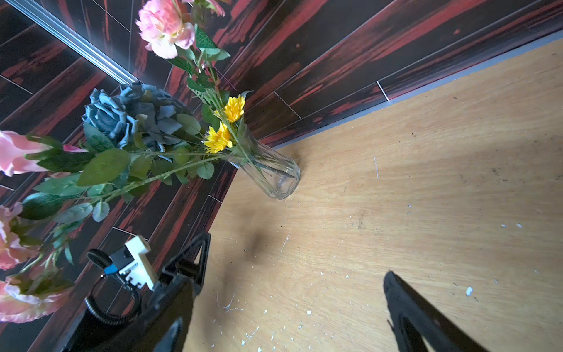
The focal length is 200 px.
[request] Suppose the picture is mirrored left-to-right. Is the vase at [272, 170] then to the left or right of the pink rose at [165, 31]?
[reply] left
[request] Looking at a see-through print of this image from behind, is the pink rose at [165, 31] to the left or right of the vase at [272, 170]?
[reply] right
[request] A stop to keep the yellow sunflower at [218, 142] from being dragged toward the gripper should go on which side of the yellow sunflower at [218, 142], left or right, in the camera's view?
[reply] right
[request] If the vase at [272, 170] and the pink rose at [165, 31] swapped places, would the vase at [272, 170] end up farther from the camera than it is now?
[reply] no
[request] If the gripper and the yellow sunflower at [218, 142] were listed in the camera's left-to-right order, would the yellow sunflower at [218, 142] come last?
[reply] no
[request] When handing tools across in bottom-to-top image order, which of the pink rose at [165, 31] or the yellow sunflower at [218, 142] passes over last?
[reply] the pink rose
